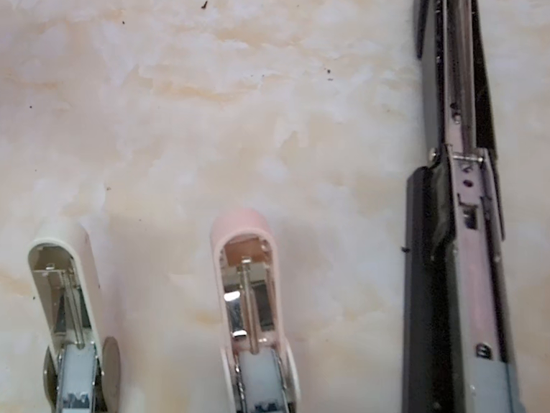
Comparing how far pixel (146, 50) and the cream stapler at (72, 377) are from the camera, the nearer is the cream stapler at (72, 377).
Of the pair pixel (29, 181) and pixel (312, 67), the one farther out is pixel (312, 67).
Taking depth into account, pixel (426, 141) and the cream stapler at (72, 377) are 0.20 metres apart.
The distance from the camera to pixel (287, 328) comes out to 0.22 metres.
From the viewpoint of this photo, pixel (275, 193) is 0.26 metres away.
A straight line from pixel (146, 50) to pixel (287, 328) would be 0.19 metres long.
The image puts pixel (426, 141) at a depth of 0.27 metres.
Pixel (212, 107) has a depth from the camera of 0.29 metres.
